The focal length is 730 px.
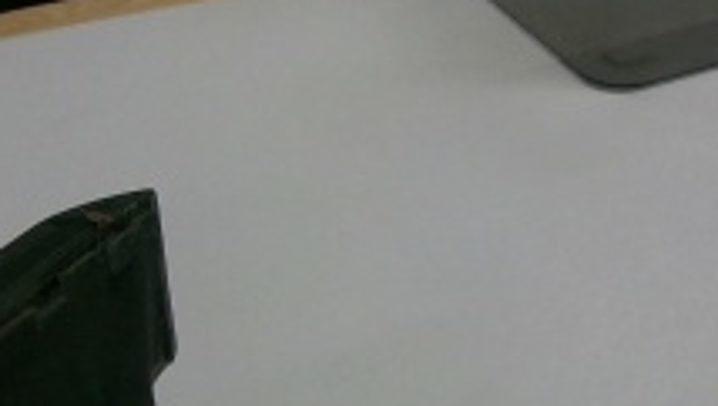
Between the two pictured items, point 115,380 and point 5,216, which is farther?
point 5,216

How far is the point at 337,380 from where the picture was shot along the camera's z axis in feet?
0.692

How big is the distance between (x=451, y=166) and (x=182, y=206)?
102 millimetres

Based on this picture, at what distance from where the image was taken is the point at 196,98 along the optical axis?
346mm

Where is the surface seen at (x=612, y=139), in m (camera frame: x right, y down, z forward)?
(0.102, -0.026, 0.282)

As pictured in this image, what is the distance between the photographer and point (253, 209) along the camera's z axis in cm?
27.7

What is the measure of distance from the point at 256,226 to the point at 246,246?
0.035 ft

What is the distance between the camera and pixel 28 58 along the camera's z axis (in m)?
0.400

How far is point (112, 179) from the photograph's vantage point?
304 millimetres

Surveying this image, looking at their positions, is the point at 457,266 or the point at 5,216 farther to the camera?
the point at 5,216

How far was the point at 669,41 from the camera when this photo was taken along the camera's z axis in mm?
297

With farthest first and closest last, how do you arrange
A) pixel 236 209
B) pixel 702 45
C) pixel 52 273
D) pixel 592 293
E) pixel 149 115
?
1. pixel 149 115
2. pixel 702 45
3. pixel 236 209
4. pixel 592 293
5. pixel 52 273

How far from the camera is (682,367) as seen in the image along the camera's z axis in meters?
0.195

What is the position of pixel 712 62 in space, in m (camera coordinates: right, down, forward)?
(0.160, -0.064, 0.310)

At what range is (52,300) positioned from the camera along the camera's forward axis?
0.229 feet

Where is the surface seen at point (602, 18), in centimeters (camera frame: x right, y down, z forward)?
(10.1, -7.7, 29.2)

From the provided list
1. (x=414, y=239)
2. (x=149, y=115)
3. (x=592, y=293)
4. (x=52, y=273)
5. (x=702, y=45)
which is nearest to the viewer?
(x=52, y=273)

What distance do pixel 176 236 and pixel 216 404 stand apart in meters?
0.079

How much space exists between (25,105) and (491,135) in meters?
0.219

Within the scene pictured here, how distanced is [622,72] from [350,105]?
12.0cm

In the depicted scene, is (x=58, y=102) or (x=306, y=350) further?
(x=58, y=102)

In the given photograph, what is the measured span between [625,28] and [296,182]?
14.8cm

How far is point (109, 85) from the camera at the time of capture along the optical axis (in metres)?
0.368
